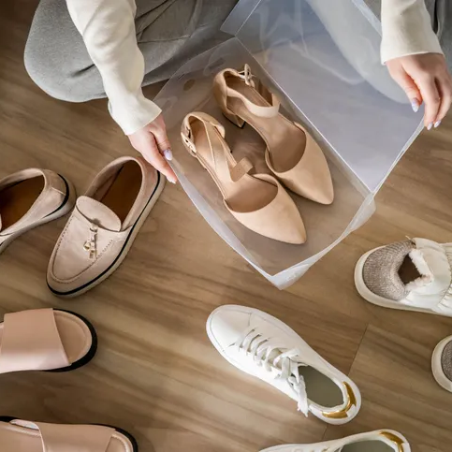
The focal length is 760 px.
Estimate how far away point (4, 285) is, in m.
1.176
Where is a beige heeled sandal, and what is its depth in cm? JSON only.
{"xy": [275, 134], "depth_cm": 113.1}
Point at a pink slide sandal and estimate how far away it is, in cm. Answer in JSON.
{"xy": [19, 344], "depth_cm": 111.0}
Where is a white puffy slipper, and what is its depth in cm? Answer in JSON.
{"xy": [446, 280], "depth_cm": 106.5}
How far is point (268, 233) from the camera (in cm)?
112.1
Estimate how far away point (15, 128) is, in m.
1.206
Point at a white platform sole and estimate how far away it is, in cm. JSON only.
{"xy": [405, 307], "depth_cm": 113.1}
